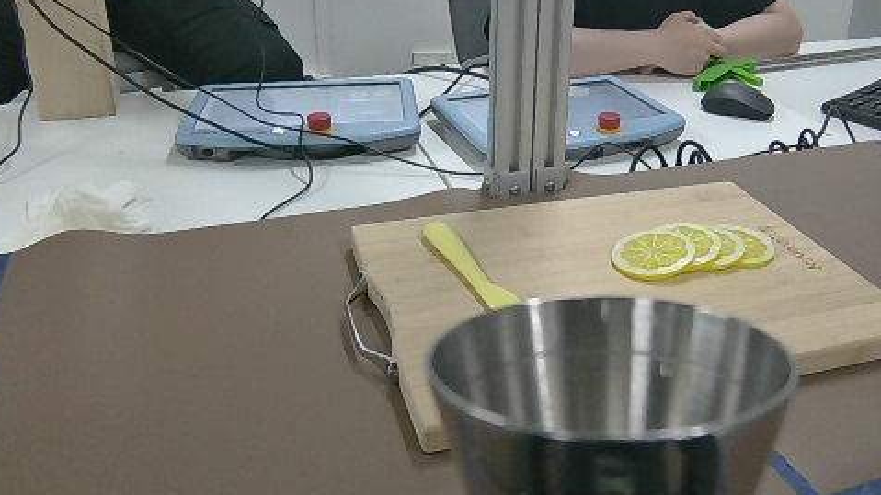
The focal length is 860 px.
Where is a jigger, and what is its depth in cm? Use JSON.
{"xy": [628, 389], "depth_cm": 13.6}
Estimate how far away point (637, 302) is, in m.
0.136
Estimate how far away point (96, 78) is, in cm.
113.9
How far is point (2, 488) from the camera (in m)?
0.409
